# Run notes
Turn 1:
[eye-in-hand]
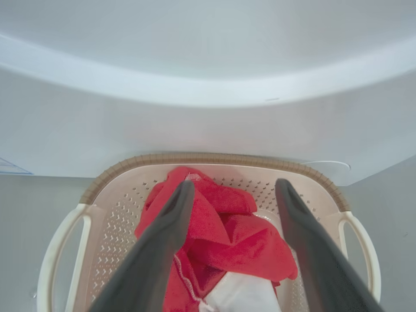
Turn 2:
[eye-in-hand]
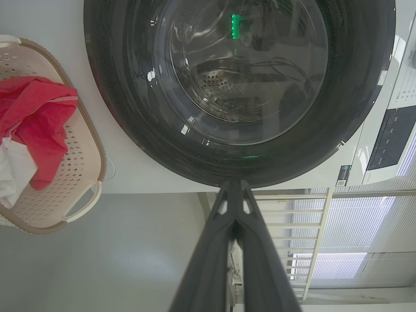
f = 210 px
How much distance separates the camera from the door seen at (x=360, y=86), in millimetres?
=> 319 millimetres.
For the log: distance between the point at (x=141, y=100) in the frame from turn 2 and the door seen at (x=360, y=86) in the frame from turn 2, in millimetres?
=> 388 millimetres.
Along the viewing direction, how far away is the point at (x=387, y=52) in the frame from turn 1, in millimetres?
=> 131 millimetres.
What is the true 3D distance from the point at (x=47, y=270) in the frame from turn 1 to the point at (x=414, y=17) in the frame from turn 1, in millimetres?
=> 338 millimetres.
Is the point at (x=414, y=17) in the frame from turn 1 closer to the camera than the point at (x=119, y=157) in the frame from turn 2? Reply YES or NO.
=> YES.
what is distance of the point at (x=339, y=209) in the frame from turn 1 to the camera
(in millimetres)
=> 221 millimetres.
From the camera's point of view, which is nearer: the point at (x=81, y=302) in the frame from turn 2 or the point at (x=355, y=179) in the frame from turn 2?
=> The point at (x=355, y=179) in the frame from turn 2.
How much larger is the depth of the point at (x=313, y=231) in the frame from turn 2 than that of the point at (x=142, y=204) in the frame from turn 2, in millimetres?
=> 900 millimetres.
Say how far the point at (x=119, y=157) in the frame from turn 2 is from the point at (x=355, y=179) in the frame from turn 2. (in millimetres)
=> 578 millimetres.
